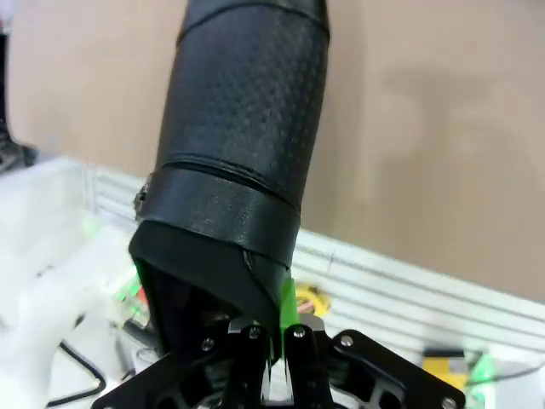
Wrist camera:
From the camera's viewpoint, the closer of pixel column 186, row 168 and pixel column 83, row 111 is pixel column 186, row 168.
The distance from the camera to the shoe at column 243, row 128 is 11 centimeters.
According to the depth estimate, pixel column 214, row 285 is 10 centimeters from the camera.
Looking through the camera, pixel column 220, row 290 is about 10 centimeters away.
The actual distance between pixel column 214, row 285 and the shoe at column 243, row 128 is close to 6 centimeters.
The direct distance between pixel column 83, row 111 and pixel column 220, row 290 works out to 34 centimeters.
